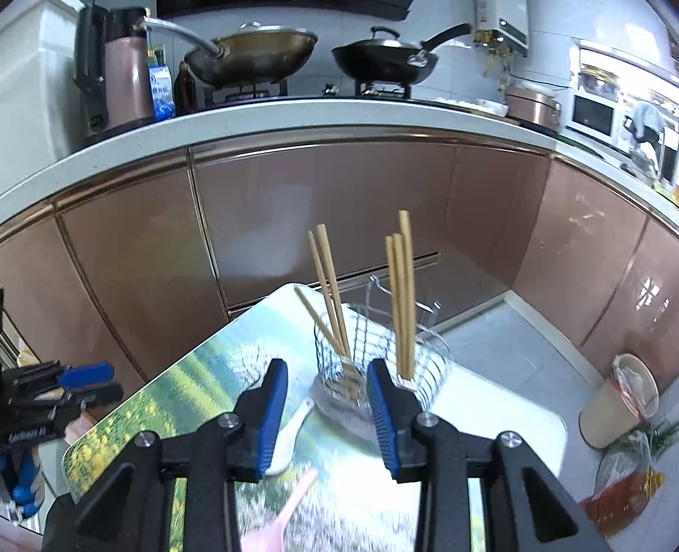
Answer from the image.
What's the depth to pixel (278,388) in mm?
That's 93 mm.

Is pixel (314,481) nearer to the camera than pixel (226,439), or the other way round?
That would be pixel (226,439).

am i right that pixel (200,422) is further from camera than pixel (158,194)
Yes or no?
No.

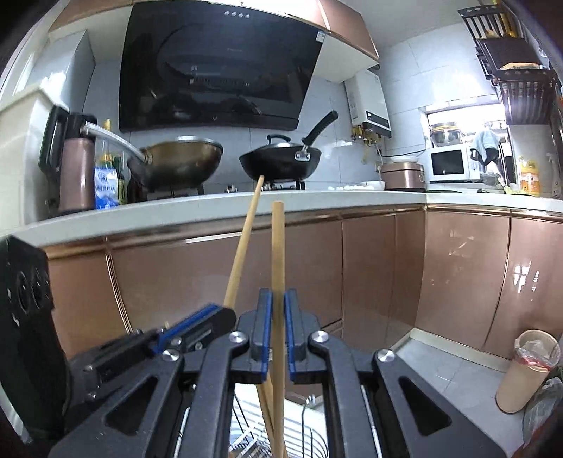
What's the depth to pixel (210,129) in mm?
That's 892 mm.

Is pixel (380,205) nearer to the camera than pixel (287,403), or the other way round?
That would be pixel (287,403).

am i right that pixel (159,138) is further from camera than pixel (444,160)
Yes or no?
No.

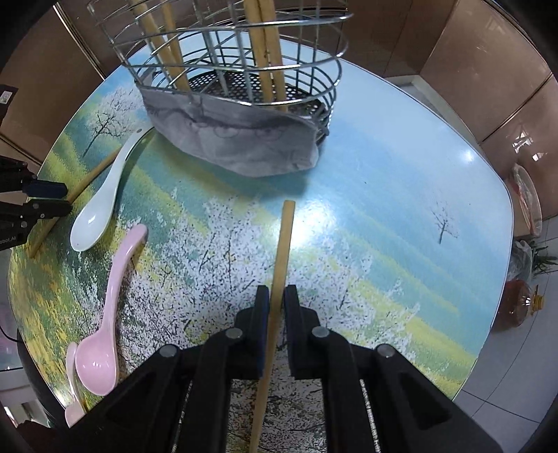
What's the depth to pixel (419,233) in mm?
That's 143 mm.

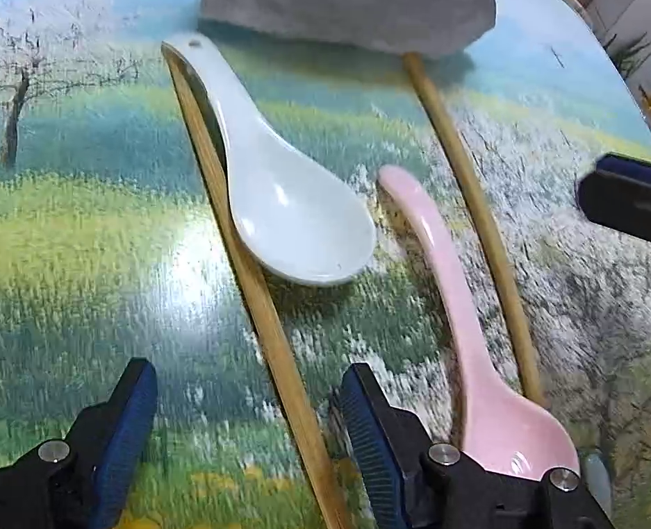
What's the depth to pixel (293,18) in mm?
That's 178 mm.

